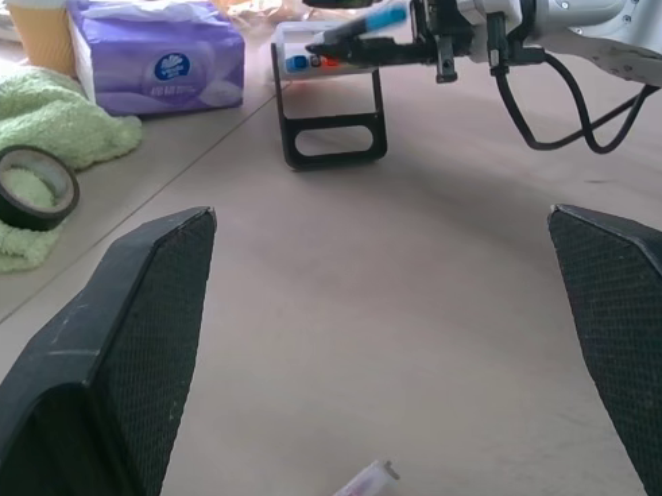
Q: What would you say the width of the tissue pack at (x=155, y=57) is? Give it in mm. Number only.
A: 83
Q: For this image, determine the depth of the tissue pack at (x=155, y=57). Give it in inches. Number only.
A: 15.0
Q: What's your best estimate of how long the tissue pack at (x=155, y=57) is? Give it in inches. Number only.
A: 4.9
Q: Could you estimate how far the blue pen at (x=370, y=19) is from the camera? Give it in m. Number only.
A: 0.336
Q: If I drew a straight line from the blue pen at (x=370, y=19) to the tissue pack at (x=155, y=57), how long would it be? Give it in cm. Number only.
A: 15.8
